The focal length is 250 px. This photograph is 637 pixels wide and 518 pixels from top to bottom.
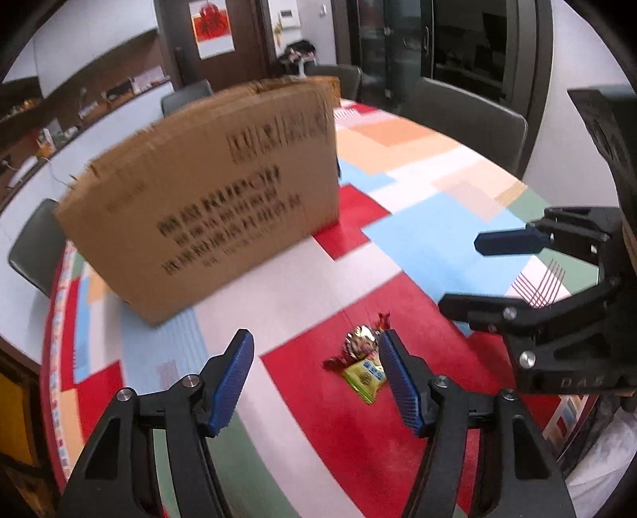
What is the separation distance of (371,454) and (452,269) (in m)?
0.180

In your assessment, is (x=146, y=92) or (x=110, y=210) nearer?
(x=110, y=210)

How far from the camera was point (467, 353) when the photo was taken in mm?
164

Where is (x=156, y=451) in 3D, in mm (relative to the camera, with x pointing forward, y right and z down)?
(129, -133, 151)

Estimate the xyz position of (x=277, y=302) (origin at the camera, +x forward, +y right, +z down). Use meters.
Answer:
(0.212, -0.034, 0.028)

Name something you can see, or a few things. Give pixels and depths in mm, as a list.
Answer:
- yellow-green packet [364,375]: 156 mm
- brown cardboard box [207,199]: 158 mm

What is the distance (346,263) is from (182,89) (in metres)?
1.746

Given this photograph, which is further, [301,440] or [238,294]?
[238,294]

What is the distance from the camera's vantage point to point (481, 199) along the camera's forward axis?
0.921 ft

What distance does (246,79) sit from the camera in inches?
69.02

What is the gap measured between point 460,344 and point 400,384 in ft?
0.409

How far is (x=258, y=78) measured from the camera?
5.903 feet

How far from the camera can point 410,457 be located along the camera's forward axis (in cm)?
12.4

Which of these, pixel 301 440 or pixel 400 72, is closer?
pixel 301 440

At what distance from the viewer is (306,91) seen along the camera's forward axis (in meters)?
0.142

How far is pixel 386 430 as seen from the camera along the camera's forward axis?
0.139 metres

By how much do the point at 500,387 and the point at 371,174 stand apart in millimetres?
308

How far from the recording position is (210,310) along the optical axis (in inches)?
8.37
